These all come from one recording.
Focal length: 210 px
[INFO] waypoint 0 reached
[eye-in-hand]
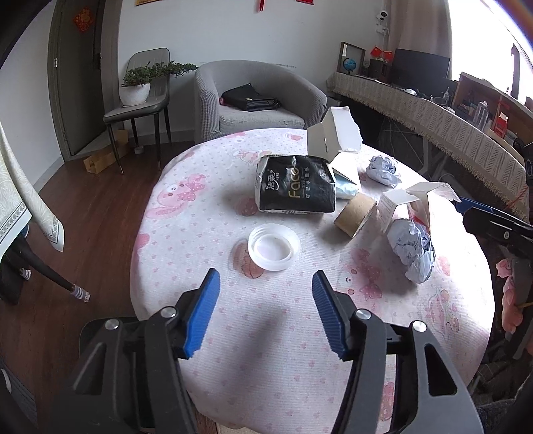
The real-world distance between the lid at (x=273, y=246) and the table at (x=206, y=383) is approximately 111 mm.
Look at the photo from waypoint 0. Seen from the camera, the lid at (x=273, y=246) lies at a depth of 160 mm.
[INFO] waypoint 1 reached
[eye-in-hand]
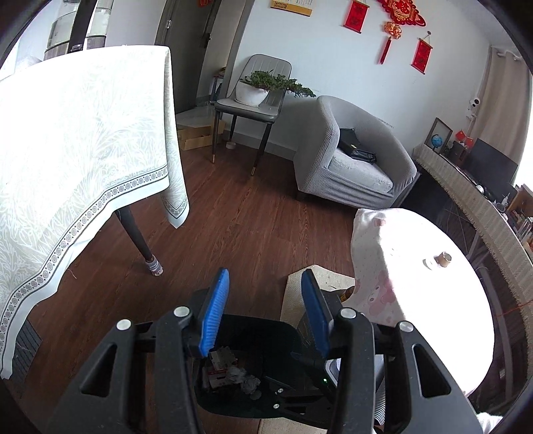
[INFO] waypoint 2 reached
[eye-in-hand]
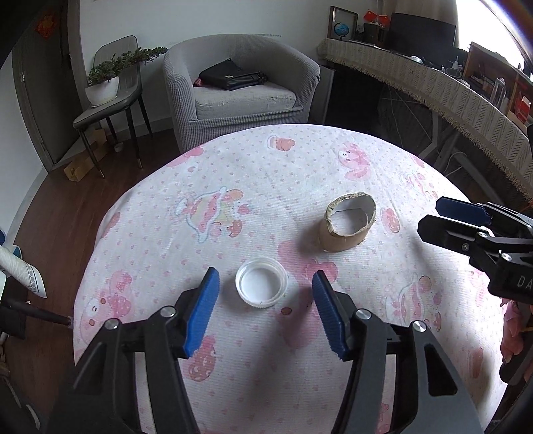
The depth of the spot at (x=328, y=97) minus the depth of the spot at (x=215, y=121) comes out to 379 mm.
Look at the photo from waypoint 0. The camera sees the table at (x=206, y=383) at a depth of 85 mm.
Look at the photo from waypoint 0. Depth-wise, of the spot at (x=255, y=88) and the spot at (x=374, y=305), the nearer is the spot at (x=374, y=305).
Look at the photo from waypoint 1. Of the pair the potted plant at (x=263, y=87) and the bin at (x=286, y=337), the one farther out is the potted plant.
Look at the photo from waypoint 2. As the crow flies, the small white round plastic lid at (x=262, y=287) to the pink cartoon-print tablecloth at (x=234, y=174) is 112 mm.
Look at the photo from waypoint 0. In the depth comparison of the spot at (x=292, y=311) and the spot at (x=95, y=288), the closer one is the spot at (x=292, y=311).
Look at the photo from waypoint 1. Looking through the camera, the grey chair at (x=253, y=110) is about 1130 mm away.
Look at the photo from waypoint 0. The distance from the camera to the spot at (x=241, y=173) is 241 mm.
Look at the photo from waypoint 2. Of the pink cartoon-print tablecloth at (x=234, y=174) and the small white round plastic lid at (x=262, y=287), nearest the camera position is the small white round plastic lid.
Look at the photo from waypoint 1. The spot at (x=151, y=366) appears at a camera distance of 451 mm.
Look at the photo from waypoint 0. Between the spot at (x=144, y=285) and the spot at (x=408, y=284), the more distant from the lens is the spot at (x=408, y=284).
